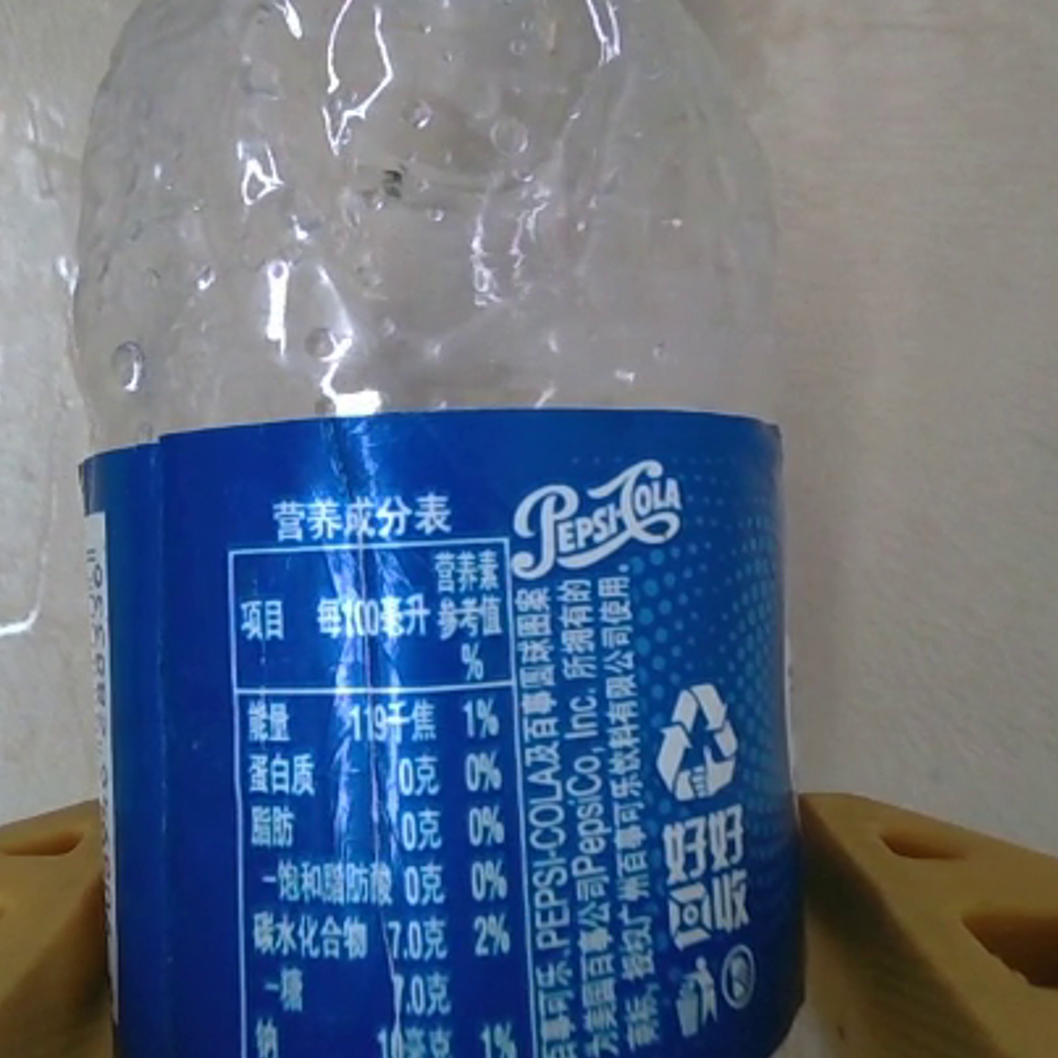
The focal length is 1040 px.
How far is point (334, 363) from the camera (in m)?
0.065
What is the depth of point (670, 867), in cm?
6.2
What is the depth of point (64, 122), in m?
0.138
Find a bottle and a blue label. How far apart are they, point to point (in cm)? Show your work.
Bottle: at (434, 476), depth ≈ 6.0 cm
Blue label: at (450, 778), depth ≈ 5.8 cm
Difference across the image ≈ 1.7 cm
Depth difference = 6.0 - 5.8 = 0.2 cm
Total distance = √(difference across the image² + depth difference²) = √(1.7² + 0.2²) = 1.7 cm
